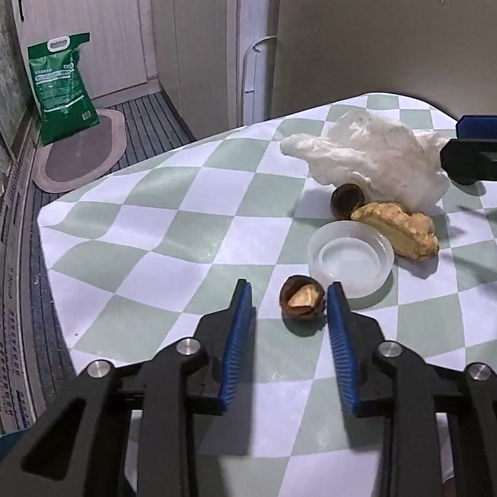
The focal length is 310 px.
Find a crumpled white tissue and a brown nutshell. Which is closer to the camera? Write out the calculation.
Crumpled white tissue: at (371, 156), depth ≈ 15.0 cm
Brown nutshell: at (302, 299), depth ≈ 12.1 cm
Depths: 12.1 < 15.0
Answer: brown nutshell
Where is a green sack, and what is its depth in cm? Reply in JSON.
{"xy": [60, 86], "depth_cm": 87.1}
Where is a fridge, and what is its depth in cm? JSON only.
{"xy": [414, 7], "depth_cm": 22.5}
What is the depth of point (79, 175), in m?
0.829
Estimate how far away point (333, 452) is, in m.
0.076
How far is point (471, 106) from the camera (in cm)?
22.4
